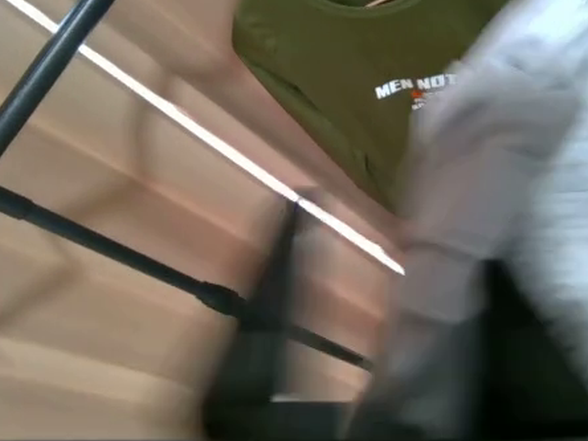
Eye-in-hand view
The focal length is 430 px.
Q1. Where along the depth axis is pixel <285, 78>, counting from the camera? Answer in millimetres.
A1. 619 mm, roughly.

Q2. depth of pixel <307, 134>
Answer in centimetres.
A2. That's 72.1 cm.

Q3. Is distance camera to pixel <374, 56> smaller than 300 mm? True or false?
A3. False

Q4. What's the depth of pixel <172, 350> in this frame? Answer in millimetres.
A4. 807 mm.

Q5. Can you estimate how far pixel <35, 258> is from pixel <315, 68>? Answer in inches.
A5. Roughly 18.9 in.

